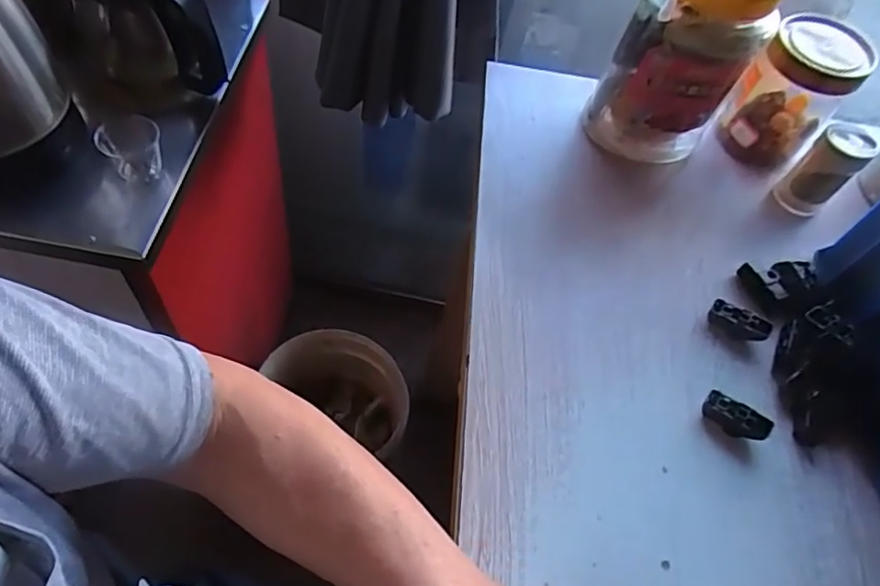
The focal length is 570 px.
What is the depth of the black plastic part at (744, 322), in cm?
47.0
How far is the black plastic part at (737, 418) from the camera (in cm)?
42.8
